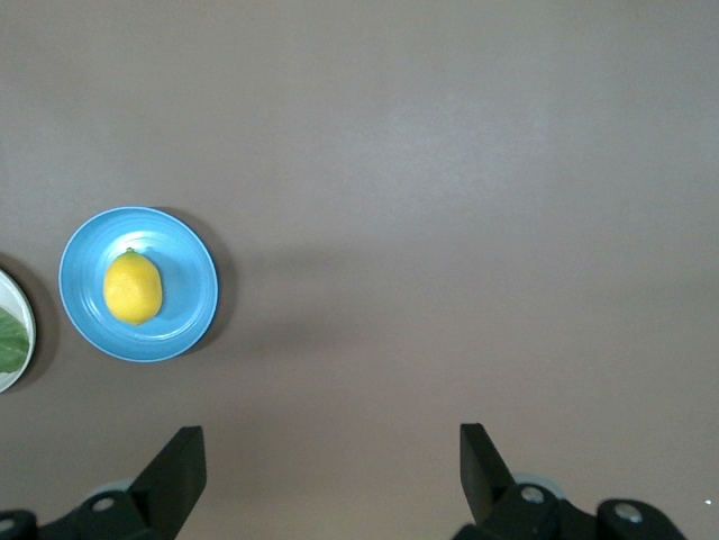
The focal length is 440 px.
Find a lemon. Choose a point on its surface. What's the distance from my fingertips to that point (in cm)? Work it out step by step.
Where the fingertips would meet: pixel (333, 430), depth ≈ 16.4 cm
Lemon: pixel (134, 288), depth ≈ 50.4 cm
Forward = object depth − fingertip depth = 50.4 − 16.4 = 34.0 cm
Right of the fingertips ≈ -25.5 cm
Down from the fingertips ≈ -4.0 cm
Straight-line distance = √(forward² + right² + down²) = √(34.0² + (-25.5)² + (-4.0)²) = 42.7 cm
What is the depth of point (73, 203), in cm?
54.8
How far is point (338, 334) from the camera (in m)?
0.577
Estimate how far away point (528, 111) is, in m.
0.531
